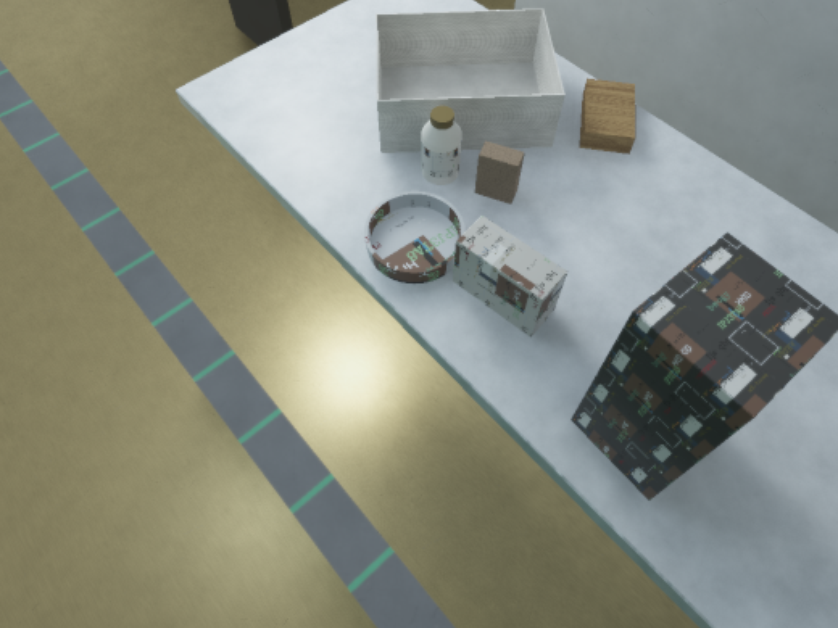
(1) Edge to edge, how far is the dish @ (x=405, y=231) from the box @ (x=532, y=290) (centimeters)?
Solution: 1.1 cm.
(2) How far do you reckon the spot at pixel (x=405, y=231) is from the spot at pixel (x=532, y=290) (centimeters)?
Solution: 21.6 cm.
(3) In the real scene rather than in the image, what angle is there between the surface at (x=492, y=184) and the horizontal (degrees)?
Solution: 90°.
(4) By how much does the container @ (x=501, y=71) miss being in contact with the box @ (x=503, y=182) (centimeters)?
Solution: 5.6 cm.
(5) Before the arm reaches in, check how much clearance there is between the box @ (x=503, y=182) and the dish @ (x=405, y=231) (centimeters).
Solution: 5.2 cm.
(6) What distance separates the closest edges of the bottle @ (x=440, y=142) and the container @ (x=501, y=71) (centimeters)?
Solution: 1.2 cm.
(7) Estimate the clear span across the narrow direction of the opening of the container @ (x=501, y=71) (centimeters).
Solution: 18.0 cm.
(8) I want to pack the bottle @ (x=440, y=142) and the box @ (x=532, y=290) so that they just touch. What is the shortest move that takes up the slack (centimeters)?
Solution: 12.6 cm.
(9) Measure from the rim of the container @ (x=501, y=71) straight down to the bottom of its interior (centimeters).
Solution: 9.5 cm.
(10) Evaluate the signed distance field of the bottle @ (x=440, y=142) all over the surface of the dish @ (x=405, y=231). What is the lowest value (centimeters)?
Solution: 3.8 cm.
